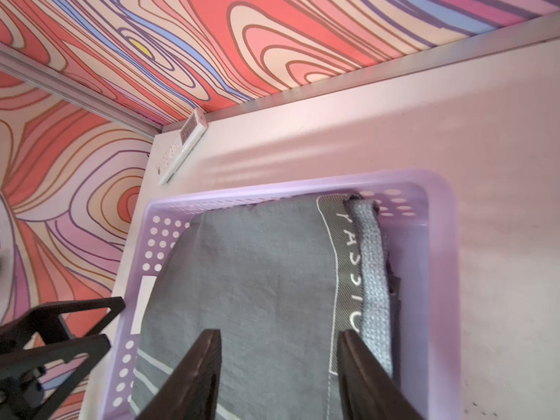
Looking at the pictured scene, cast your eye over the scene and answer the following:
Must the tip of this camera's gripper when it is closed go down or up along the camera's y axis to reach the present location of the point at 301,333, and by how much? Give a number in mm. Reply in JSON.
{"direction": "down", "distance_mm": 33}

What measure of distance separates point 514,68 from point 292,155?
0.669 ft

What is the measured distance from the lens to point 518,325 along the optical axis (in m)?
0.139

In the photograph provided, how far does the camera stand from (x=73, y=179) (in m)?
0.529

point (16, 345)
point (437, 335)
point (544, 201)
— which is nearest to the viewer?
point (437, 335)

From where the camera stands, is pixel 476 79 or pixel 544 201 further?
pixel 476 79

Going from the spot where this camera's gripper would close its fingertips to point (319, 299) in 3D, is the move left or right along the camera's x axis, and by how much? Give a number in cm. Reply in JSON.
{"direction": "right", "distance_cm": 2.6}

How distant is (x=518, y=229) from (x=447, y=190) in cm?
9.1

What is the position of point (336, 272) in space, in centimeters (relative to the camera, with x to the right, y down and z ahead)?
(3.9, 4.0, 16.2)

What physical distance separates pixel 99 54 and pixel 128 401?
486 mm

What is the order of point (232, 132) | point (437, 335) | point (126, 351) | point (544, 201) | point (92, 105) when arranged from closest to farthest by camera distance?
point (437, 335), point (544, 201), point (126, 351), point (232, 132), point (92, 105)

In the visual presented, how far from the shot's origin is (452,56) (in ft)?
0.686

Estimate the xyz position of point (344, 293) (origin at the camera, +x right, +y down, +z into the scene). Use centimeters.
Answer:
(4.4, 5.2, 15.7)

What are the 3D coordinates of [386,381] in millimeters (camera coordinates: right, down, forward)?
(30, 45, 66)

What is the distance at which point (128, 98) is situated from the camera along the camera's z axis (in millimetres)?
513

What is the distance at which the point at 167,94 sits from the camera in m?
0.450

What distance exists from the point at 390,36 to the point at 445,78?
0.066 m

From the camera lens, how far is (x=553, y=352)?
128 millimetres

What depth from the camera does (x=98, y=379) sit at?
18.84 inches

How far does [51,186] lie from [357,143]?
61.5 cm

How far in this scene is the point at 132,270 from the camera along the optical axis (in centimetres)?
32.2

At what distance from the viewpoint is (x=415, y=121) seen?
0.209 meters

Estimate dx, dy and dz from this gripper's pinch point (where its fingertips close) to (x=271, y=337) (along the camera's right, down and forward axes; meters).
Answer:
(-0.009, 0.045, 0.093)

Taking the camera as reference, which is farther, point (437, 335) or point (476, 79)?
point (476, 79)

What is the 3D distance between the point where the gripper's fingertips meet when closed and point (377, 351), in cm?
8.1

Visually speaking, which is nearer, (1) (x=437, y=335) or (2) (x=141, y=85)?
(1) (x=437, y=335)

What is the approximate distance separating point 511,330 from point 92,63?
0.628 m
